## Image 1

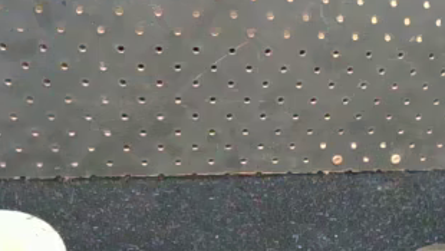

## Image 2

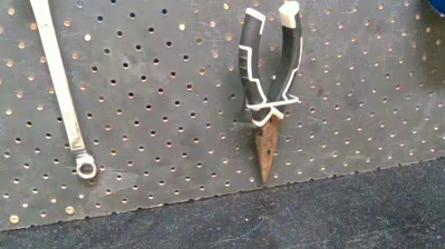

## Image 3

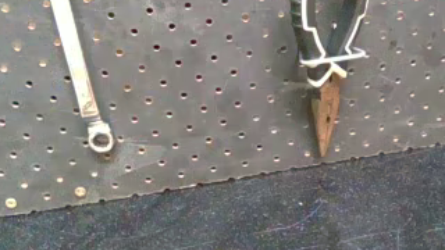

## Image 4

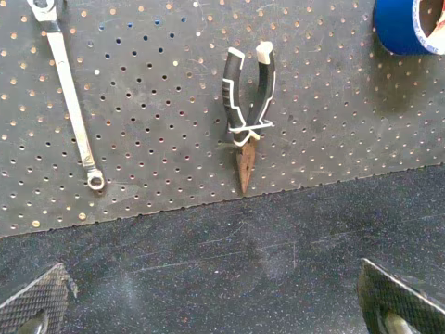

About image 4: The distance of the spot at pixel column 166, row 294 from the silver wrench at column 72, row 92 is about 20.8 cm.
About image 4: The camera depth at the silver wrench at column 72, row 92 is 28.1 cm.
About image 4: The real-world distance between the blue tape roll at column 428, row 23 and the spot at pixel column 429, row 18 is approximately 0.5 cm.
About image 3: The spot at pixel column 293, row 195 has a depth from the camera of 34.6 cm.
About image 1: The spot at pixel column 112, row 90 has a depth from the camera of 34.3 cm.
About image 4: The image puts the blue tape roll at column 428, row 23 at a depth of 34.0 cm.
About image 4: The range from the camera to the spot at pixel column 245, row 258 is 29.8 cm.
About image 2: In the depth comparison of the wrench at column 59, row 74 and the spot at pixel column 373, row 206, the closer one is the wrench at column 59, row 74.
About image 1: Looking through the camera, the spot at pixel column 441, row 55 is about 34.3 cm away.
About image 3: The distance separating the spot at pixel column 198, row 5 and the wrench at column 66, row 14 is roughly 8.6 cm.
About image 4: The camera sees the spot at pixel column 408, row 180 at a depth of 40.4 cm.
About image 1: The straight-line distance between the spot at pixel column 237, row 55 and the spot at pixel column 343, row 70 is 8.1 cm.
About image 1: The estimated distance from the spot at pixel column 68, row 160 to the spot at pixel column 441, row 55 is 29.3 cm.
